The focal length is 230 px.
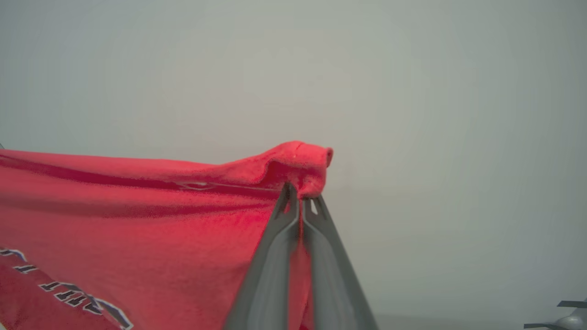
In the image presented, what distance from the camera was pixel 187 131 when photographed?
412 mm
